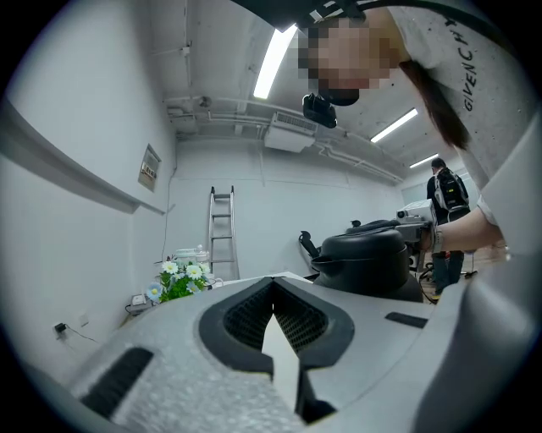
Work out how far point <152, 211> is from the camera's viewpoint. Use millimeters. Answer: 1486 mm or so.
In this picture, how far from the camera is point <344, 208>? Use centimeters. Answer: Depth: 314.1 cm.
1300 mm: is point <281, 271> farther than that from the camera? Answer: Yes
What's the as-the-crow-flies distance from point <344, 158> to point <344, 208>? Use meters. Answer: Estimated: 1.356 m.
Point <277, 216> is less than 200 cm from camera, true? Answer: No
